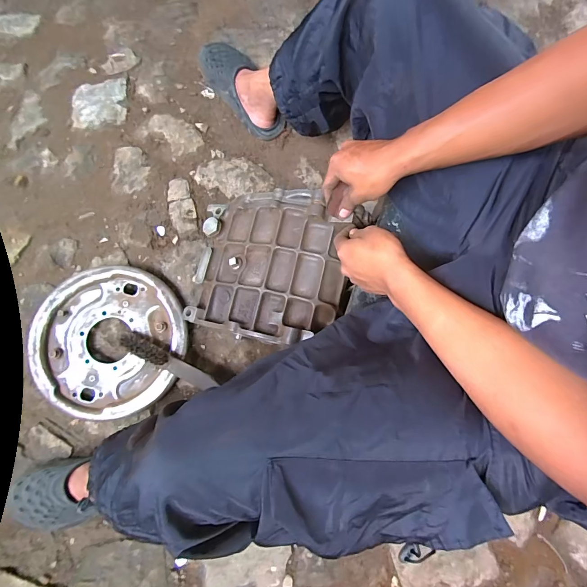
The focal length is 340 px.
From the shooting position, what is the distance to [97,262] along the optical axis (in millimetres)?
748

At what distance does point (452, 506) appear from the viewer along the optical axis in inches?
11.69

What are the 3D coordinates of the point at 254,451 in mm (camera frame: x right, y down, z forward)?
(-30, 122, 265)

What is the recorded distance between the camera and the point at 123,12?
2.942 feet

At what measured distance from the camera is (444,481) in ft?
0.960

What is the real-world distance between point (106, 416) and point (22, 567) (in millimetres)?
283

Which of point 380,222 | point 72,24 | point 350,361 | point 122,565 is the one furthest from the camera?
point 72,24

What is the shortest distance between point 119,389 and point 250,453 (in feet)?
1.677

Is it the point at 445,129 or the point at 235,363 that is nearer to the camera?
the point at 445,129

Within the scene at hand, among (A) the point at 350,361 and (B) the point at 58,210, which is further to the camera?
(B) the point at 58,210

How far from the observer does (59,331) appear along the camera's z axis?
2.227ft

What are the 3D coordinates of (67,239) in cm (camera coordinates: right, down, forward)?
(-50.0, -12.0, 75.8)

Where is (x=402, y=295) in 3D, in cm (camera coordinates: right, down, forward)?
(12.4, 0.3, 38.8)

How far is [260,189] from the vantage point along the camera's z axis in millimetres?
800

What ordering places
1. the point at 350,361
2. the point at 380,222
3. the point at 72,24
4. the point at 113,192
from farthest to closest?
1. the point at 72,24
2. the point at 113,192
3. the point at 380,222
4. the point at 350,361

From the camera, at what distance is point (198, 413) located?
281 millimetres

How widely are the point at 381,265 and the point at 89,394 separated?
60.5cm

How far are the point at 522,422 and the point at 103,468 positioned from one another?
0.447 m

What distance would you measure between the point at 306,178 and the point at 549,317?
63.2cm

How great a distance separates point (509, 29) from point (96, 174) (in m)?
0.820

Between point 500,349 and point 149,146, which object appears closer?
point 500,349

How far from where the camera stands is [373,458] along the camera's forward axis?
0.279 metres

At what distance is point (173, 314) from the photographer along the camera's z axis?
27.13 inches
